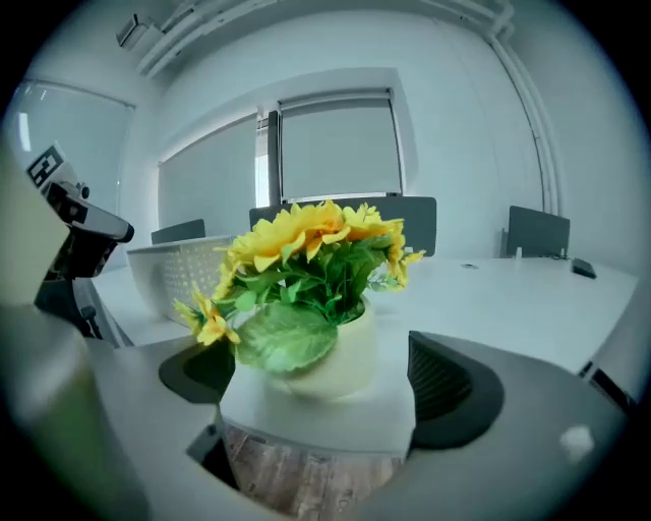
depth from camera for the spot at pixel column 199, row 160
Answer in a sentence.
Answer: The spot at pixel column 199, row 160 appears at a camera distance of 86.3 cm.
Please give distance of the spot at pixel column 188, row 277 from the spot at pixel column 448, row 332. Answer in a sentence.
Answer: The segment joining the spot at pixel column 188, row 277 and the spot at pixel column 448, row 332 has a length of 36.4 cm.
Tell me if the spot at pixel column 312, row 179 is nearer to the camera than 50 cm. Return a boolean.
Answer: false
